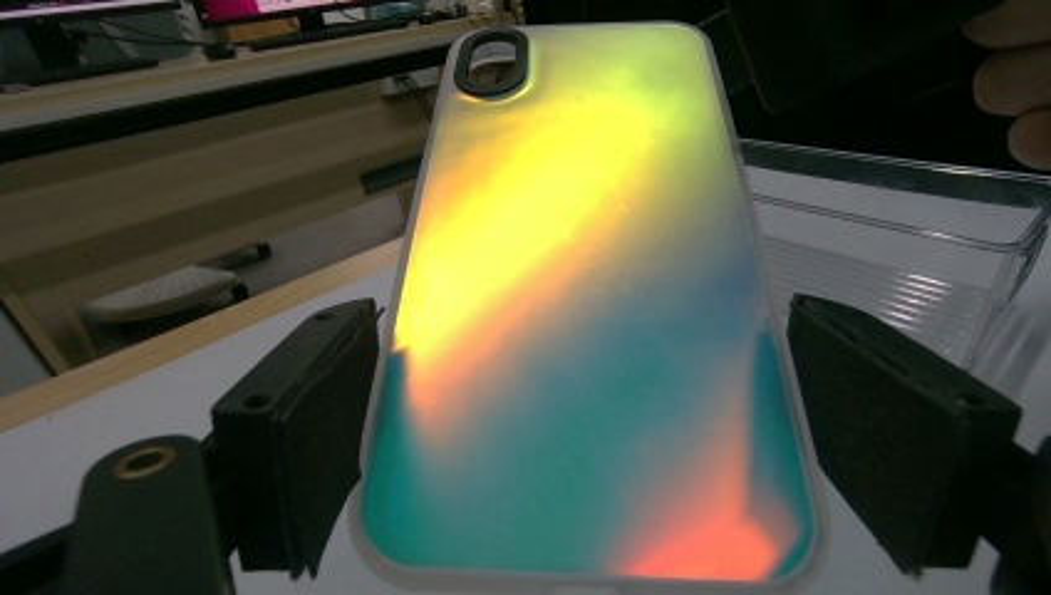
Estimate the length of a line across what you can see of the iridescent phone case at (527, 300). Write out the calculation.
Actual span ≈ 6.2 cm
Edges: (394, 296), (768, 308)
Apparent span = √((768 - 394)² + (308 - 296)²) = 374 px
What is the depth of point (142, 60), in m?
1.294
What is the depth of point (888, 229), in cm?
36.6
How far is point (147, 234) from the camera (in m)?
1.229
